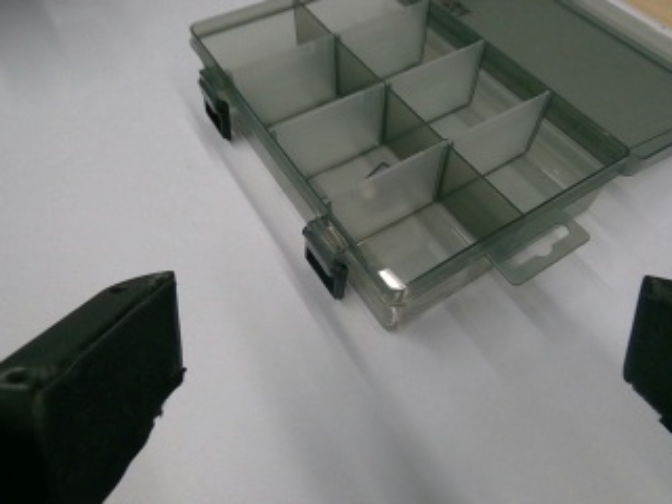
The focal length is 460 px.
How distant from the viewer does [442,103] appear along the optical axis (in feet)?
0.837

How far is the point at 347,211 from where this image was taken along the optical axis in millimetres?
195

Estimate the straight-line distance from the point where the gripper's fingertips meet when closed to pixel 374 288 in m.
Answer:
0.057

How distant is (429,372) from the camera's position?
186mm

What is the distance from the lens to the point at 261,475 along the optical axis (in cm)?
16.9

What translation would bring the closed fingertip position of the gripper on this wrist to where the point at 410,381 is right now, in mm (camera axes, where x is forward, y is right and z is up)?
(72, 16, -46)

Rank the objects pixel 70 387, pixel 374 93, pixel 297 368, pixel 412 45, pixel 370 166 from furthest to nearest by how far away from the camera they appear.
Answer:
pixel 412 45 → pixel 370 166 → pixel 374 93 → pixel 297 368 → pixel 70 387

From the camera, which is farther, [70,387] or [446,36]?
[446,36]

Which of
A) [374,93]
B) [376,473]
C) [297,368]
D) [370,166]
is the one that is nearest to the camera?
[376,473]

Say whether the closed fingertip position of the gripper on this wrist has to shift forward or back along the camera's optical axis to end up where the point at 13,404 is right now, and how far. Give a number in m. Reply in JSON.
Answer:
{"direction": "back", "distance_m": 0.057}

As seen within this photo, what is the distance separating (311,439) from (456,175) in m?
0.127

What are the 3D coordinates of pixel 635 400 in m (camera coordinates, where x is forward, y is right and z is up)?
(0.175, 0.119, -0.059)

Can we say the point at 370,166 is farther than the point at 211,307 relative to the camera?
Yes

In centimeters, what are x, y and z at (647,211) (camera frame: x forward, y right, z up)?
(22.4, 15.9, 2.1)

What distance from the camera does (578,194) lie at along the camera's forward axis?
0.608 feet

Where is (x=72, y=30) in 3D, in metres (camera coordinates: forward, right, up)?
(0.333, -0.188, 0.159)

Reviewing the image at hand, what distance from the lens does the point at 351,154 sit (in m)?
0.246

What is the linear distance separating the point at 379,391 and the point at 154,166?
0.565ft

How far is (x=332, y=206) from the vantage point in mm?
188

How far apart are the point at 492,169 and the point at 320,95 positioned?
4.26 inches

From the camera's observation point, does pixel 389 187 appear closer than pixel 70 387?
No

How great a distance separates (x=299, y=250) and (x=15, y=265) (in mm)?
136

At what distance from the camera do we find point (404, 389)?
182mm

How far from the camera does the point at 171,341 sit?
0.085 meters

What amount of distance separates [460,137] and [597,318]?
0.100 metres

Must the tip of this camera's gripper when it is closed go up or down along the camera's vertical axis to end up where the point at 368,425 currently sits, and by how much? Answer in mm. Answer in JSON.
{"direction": "down", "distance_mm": 60}

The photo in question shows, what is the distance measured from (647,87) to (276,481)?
301 mm
